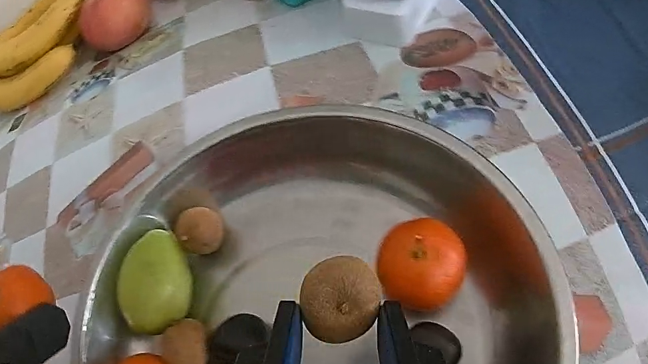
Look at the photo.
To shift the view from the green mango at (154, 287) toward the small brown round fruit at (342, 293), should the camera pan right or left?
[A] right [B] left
A
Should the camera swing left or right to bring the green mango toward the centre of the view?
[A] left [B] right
A
